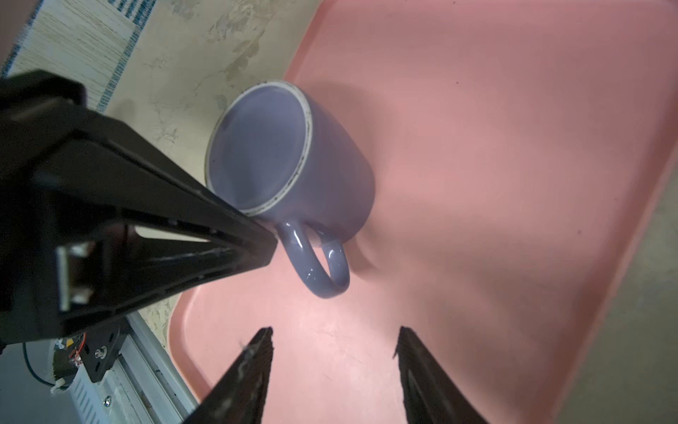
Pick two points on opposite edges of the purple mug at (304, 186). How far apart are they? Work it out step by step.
Actual size ≈ 11.2 cm
Endpoints: (227, 109), (353, 235)
Size in pixels = √((353 - 227)² + (235 - 109)²) = 178 px
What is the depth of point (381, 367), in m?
0.158
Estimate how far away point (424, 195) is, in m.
0.169
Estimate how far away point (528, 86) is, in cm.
15.5
